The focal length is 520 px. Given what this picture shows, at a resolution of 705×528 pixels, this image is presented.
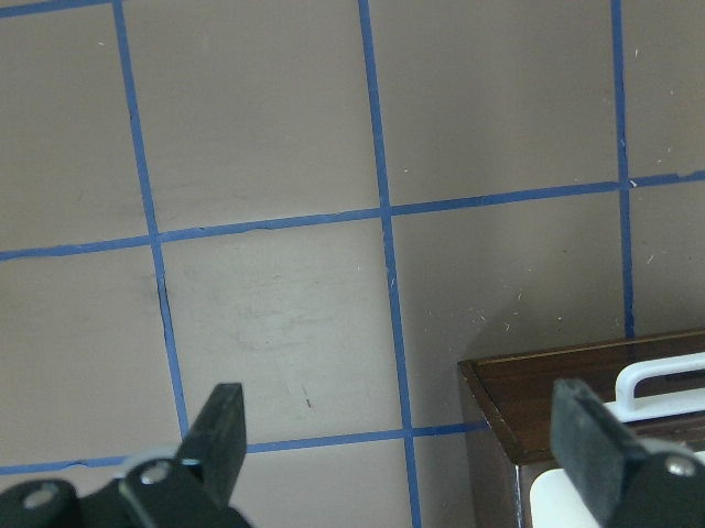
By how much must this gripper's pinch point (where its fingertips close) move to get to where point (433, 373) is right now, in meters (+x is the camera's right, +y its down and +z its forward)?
(0.064, 0.077, 0.380)

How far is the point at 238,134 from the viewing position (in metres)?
0.514

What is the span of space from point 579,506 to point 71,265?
506mm

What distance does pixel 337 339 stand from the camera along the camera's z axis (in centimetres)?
53.6

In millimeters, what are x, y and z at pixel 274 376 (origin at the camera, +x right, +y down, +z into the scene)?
(-91, 120, 542)

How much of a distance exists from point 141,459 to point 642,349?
20.81 inches

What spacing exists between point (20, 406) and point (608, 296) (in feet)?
2.070

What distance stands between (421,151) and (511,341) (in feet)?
0.710

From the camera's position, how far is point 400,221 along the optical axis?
1.710ft

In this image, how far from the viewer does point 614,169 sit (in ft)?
1.678

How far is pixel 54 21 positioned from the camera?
50.3cm

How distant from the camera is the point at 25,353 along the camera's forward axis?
543 millimetres

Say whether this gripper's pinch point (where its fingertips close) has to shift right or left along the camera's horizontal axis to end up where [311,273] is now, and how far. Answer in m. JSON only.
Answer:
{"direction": "left", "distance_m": 0.063}

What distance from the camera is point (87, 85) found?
0.510 meters

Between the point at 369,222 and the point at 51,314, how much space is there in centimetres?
34.7

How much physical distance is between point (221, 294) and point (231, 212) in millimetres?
85

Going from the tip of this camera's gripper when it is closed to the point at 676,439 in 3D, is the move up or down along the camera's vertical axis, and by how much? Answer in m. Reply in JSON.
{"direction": "down", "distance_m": 0.076}

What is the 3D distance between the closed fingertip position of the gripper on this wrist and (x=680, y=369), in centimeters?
30.3

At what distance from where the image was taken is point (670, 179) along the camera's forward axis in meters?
0.512

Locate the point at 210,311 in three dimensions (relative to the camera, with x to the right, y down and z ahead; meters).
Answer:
(-0.156, 0.051, 0.535)

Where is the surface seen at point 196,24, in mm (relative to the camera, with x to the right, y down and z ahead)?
(-161, -233, 502)

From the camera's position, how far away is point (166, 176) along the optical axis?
52.0 centimetres
